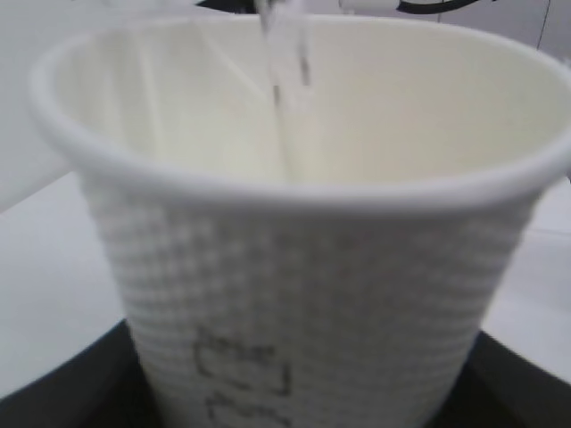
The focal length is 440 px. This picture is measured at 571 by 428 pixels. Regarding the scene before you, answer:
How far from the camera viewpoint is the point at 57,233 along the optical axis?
442 millimetres

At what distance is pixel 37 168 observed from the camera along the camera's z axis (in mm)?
520

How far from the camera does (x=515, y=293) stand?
36.6 cm

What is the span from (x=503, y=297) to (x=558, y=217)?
16.4 centimetres

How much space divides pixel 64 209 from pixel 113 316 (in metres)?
0.19

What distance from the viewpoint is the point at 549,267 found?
395 millimetres

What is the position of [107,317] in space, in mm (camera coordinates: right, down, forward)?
(-137, 91, 341)

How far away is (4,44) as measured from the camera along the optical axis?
44.9 cm

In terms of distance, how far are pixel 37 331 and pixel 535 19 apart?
3.746ft

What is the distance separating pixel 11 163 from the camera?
488 mm

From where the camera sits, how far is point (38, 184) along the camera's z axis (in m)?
0.53

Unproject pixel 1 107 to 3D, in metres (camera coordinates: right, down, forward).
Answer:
(-0.296, -0.096, 0.461)

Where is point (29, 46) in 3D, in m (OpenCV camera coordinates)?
(-0.274, -0.164, 0.475)

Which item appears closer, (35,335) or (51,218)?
(35,335)

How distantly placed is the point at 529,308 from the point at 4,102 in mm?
534

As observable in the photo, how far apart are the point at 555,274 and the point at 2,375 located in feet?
1.44

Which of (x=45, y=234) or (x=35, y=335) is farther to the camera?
(x=45, y=234)

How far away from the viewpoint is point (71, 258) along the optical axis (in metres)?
0.41

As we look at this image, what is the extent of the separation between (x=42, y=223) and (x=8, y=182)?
0.07 m

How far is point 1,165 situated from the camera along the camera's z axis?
1.561 feet
